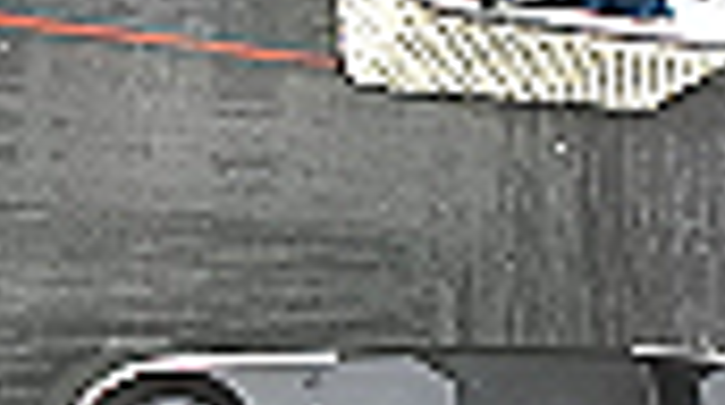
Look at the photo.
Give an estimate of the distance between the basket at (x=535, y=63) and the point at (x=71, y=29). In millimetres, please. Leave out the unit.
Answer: 442
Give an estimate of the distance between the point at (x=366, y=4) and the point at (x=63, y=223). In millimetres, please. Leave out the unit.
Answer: 344
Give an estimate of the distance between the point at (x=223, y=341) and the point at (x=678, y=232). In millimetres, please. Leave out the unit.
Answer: 545
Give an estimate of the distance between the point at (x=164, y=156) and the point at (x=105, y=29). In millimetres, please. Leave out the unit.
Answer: 132
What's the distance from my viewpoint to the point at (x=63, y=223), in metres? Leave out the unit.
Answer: 0.690
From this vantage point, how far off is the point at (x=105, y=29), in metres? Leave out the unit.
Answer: 0.750
